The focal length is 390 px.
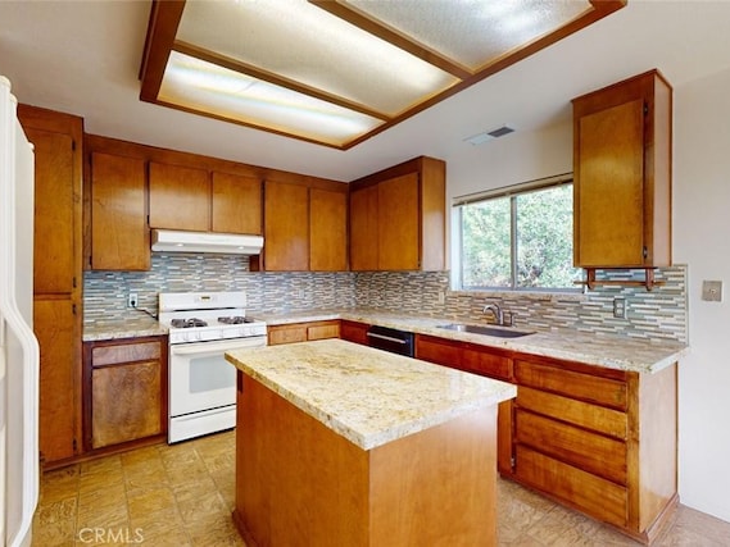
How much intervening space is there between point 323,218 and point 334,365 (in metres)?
2.68

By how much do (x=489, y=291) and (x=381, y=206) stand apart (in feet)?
4.49

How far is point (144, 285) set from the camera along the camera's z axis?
3.40 meters

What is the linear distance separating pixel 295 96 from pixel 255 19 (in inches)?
28.7

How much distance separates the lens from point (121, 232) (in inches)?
120

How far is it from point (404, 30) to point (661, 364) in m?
1.90

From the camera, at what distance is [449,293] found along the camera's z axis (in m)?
3.46

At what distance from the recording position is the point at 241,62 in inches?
71.5

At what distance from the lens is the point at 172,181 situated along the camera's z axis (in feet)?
10.8

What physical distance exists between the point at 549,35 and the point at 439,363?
2.04m

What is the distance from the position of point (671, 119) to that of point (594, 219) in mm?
694

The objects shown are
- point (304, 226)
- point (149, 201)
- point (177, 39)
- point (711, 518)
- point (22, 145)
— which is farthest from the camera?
point (304, 226)

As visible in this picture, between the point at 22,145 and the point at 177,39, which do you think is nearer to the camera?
the point at 22,145

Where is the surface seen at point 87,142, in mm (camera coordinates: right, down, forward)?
(-2033, -965, 2915)

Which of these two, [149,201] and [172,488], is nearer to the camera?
[172,488]

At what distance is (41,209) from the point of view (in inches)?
96.7

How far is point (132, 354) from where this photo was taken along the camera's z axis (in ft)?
9.35

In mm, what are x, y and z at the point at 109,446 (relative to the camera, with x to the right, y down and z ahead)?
(-1781, 1212, 2768)

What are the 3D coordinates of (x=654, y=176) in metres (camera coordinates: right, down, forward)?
(1.52, -0.51, 1.96)

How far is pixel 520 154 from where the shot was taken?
2.90 meters

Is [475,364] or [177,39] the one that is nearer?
[177,39]

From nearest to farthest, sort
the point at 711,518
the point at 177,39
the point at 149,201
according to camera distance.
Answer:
1. the point at 177,39
2. the point at 711,518
3. the point at 149,201

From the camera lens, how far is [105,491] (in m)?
2.34
